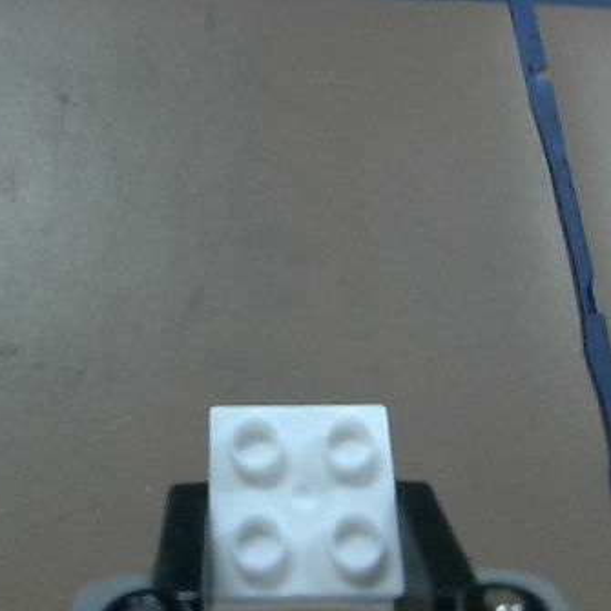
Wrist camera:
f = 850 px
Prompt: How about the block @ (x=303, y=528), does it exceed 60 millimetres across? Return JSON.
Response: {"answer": false}

